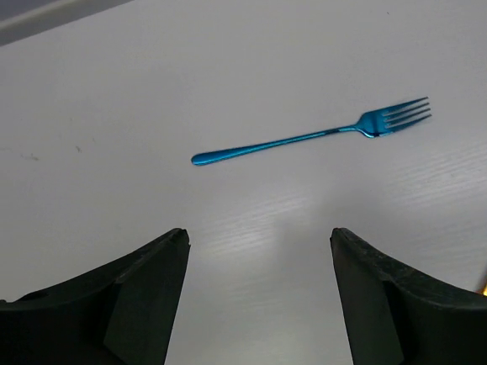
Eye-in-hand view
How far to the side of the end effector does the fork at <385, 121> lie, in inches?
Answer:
4.1 right
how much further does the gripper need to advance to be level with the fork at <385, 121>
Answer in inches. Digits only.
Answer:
5.8
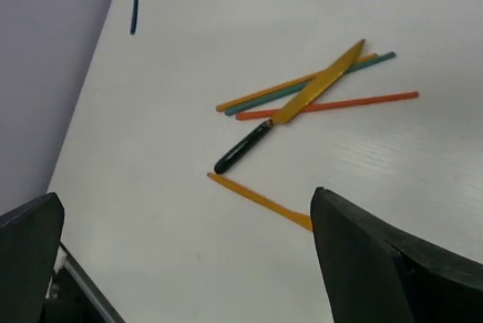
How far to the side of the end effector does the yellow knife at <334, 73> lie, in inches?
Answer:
4.8 right
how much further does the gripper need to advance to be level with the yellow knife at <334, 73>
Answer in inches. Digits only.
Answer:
8.2
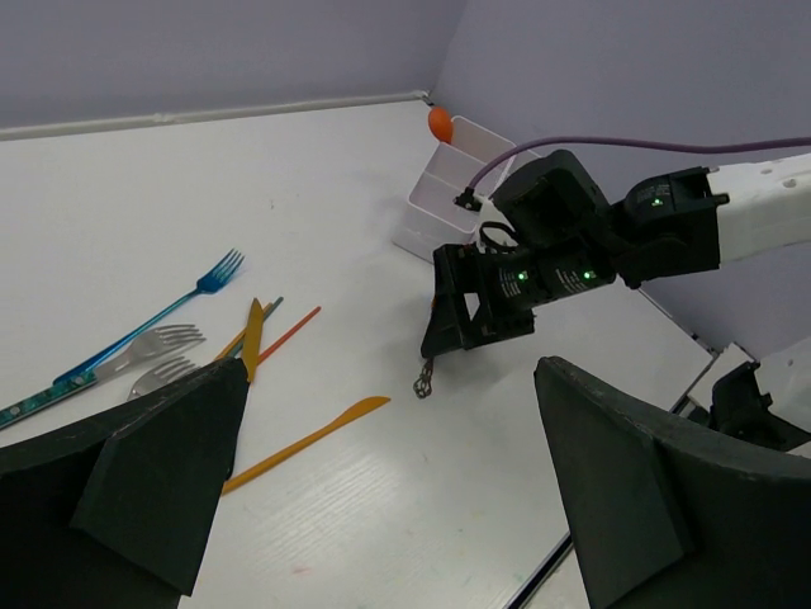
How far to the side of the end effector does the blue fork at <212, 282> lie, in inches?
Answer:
7.9 left
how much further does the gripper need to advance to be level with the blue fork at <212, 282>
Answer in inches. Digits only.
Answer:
10.7
